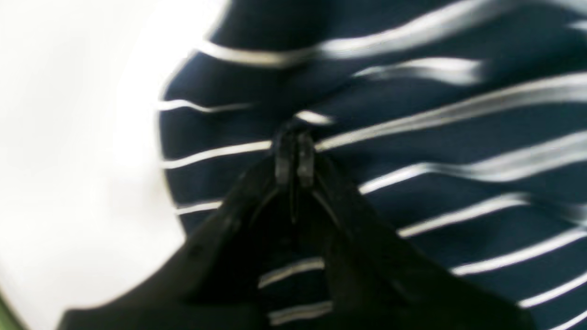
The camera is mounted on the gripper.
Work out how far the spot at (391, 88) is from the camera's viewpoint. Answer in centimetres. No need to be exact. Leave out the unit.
10
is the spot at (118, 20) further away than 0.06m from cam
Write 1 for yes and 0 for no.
1
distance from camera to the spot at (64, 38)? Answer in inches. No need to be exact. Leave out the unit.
5
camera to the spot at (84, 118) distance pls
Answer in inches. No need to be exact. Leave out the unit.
5
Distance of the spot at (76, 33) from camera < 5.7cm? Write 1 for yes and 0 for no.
0
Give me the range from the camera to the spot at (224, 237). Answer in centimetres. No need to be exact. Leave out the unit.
7
